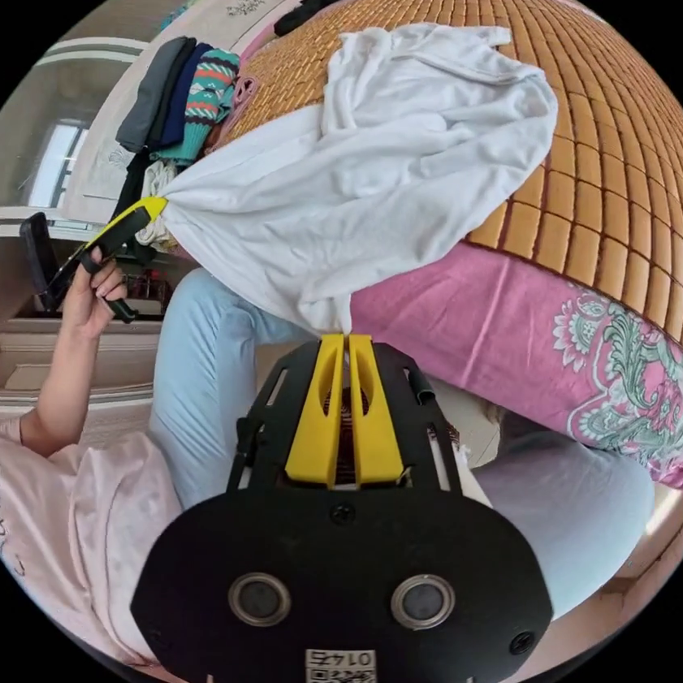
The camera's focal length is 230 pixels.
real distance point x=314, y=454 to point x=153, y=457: 25 cm
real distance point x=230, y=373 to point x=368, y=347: 26 cm
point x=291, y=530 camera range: 4 cm
